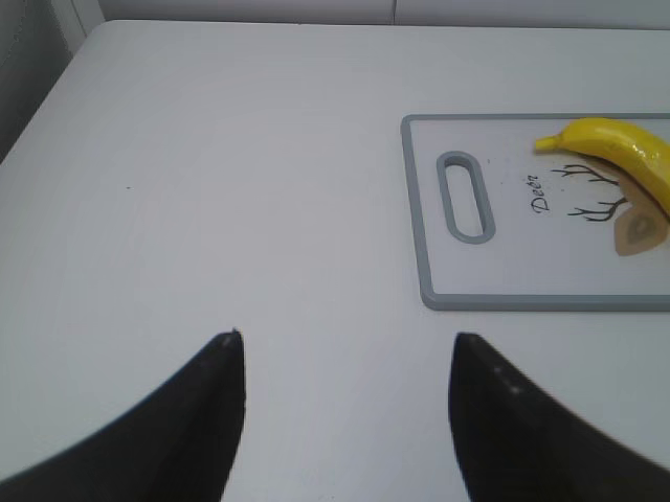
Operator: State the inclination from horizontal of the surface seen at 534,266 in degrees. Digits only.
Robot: 0
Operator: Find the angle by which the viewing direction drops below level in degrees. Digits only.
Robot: 52
